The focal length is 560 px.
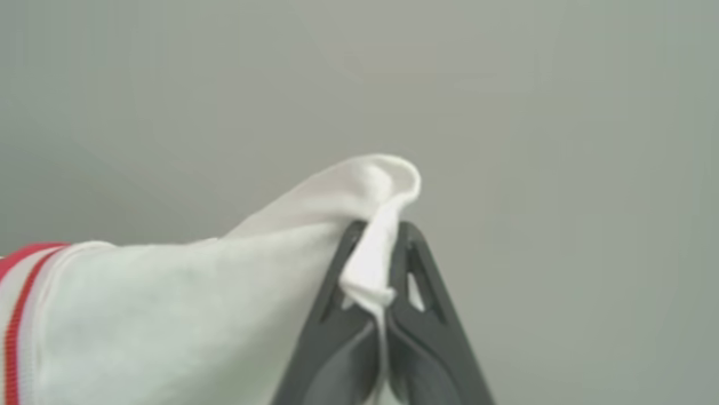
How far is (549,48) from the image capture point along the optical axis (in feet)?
1.306

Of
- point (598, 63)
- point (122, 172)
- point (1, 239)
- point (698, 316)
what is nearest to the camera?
point (598, 63)

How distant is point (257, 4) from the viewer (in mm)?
458

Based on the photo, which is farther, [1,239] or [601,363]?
[1,239]

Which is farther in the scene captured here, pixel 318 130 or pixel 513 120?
pixel 318 130

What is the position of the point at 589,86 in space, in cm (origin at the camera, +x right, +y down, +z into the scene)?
(16.4, -8.3, 39.9)

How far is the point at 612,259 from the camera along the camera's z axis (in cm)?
44.6

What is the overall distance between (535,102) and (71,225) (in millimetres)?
525

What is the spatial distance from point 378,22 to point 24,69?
387 mm

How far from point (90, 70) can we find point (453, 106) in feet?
1.167

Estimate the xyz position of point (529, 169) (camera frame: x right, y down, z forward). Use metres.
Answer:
(0.133, -0.026, 0.438)

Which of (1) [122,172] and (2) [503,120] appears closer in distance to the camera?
(2) [503,120]

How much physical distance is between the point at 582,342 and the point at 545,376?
0.167 feet

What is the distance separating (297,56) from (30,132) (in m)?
0.340

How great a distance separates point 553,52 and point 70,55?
1.470ft

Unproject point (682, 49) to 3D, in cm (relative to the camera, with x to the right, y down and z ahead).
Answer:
(21.7, -10.3, 37.1)

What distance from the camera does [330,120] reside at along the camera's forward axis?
478 mm

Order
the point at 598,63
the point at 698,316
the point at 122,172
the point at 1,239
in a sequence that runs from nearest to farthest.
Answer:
the point at 598,63 < the point at 698,316 < the point at 122,172 < the point at 1,239

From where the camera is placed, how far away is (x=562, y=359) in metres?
0.499

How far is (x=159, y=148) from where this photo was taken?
55.4 cm

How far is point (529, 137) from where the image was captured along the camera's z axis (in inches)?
16.86

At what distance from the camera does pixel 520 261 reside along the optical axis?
47.3 cm

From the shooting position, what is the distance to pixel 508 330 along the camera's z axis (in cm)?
50.4
